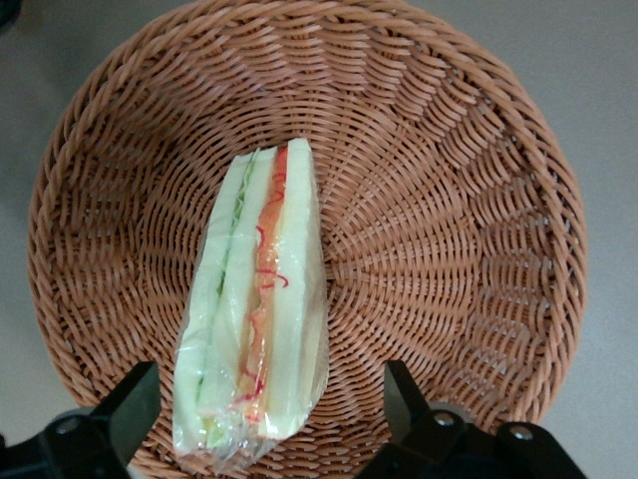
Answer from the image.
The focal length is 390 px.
As for the sandwich seen at column 261, row 300 and the round reddish-brown woven basket seen at column 449, row 201, the farther away is the round reddish-brown woven basket.
In this image, the depth of the point at column 73, row 212 is roughly 21cm.
Seen from the camera, of the point at column 52, row 445 and the point at column 509, row 16 the further one is the point at column 509, row 16.
The depth of the point at column 130, row 346 is 25cm.
For the point at column 321, row 344 versus the point at column 18, row 266, the deeper object is the point at column 18, row 266.
The point at column 133, row 90 appears at a camera distance of 20cm.
The 3D distance between the sandwich seen at column 261, row 300 and the round reddish-brown woven basket seen at column 449, row 201 comes to 13cm.
